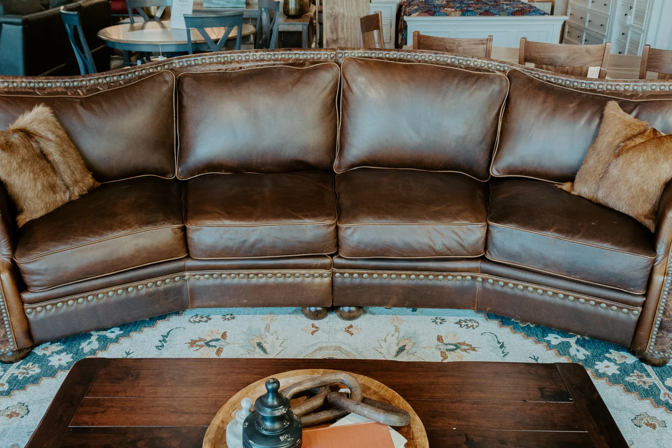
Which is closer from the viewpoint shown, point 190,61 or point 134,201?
point 134,201

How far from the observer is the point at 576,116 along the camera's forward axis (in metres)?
2.41

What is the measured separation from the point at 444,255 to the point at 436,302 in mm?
219

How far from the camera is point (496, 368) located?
149cm

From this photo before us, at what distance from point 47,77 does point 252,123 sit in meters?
0.88

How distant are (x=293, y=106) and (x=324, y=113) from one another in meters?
0.14

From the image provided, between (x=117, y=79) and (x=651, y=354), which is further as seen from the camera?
(x=117, y=79)

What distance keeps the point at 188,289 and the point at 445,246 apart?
1.01 meters

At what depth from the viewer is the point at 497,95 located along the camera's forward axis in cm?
250

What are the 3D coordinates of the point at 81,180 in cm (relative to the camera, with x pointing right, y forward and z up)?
(-101, 228, 17)

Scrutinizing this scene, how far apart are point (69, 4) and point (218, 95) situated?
3.91m

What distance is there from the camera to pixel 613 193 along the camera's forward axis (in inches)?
85.6

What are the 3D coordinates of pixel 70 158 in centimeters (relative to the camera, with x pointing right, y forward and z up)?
(-104, 225, 26)

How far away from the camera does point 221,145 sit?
253cm

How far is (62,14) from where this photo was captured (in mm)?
4015

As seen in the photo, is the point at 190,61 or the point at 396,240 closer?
the point at 396,240

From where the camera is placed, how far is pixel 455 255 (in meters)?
2.22

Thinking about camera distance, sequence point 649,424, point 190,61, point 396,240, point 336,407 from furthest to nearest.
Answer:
point 190,61 > point 396,240 > point 649,424 > point 336,407

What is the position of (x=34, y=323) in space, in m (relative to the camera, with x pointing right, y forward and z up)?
(-1.09, 2.09, -0.36)

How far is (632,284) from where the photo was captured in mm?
2035

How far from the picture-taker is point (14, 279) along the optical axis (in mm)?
2001

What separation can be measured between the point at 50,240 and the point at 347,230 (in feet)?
3.45

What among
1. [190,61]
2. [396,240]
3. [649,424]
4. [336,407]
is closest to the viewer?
[336,407]
